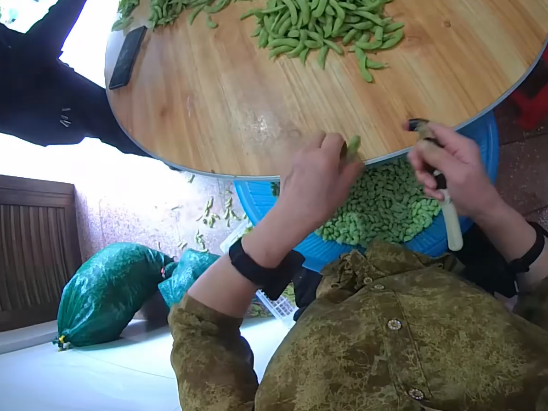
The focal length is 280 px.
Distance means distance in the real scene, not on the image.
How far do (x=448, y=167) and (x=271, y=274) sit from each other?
0.235 meters

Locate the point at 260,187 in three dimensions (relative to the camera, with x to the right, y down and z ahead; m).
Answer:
(-0.023, -0.029, 0.456)

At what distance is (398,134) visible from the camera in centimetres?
33.5

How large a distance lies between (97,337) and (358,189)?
1.235 metres

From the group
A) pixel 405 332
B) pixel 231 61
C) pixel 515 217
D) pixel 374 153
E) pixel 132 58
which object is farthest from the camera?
pixel 132 58

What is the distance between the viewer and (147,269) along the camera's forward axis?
136.2 cm

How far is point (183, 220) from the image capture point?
1.436 m

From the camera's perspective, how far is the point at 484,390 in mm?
130

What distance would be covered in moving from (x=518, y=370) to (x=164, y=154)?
570 millimetres

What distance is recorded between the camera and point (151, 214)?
1546 mm

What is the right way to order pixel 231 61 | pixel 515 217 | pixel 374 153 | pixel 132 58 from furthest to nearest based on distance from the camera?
pixel 132 58 → pixel 231 61 → pixel 374 153 → pixel 515 217

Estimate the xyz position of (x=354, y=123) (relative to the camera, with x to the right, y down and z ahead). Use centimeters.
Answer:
(10.8, -11.2, 36.0)

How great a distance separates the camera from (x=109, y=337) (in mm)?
1006

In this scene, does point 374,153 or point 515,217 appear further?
point 374,153

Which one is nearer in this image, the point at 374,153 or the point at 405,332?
the point at 405,332

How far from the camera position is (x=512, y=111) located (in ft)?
2.777

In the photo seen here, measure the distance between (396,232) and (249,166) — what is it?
26.0 cm

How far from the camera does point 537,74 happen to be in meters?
0.524

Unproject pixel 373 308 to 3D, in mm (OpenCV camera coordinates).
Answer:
(94, 102, 251)

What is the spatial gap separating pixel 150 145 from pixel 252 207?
247 mm

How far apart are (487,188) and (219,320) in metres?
0.341

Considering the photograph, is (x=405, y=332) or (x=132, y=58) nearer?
(x=405, y=332)

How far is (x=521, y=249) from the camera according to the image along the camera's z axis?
9.28 inches
